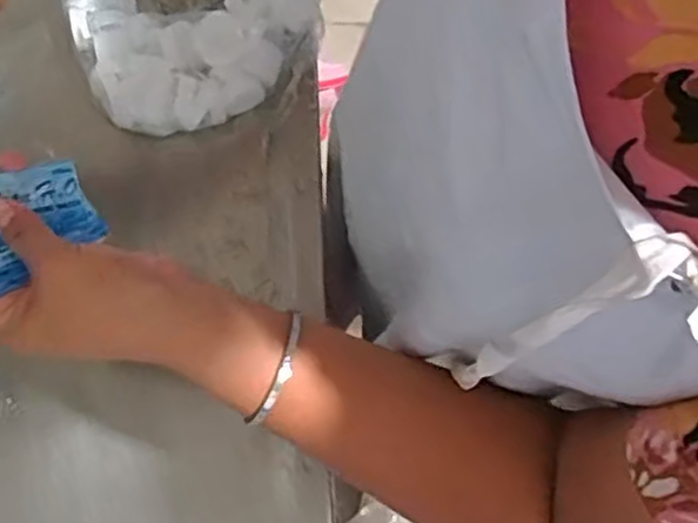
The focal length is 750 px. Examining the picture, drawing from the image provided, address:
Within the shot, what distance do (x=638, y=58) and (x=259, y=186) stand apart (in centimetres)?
32.4

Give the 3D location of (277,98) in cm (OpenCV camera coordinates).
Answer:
(-5.1, -11.7, 53.1)

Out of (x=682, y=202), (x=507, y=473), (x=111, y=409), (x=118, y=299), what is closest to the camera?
(x=682, y=202)

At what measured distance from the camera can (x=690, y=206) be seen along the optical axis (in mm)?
215

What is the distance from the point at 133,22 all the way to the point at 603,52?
14.74 inches

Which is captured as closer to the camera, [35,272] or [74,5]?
[35,272]

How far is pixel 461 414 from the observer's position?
0.374 m

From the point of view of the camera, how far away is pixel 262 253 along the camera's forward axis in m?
0.506

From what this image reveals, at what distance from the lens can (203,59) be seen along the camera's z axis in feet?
1.653

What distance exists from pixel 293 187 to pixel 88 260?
20.2 cm

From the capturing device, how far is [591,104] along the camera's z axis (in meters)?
0.239

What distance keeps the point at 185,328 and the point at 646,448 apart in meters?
0.194

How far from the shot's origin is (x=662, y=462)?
10.71 inches

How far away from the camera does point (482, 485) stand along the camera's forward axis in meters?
0.365

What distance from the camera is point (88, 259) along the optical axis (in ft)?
1.100

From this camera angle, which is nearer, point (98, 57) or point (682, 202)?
point (682, 202)

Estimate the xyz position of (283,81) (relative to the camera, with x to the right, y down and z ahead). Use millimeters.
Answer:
(-48, -130, 535)

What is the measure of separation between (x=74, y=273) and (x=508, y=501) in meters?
0.231

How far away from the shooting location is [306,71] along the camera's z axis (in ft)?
1.745

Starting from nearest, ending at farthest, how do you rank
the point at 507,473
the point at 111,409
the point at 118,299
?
the point at 118,299 < the point at 507,473 < the point at 111,409

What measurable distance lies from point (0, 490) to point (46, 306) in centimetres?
31.8

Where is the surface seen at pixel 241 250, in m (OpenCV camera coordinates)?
(-0.074, -0.007, 0.504)

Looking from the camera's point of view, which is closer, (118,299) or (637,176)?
(637,176)
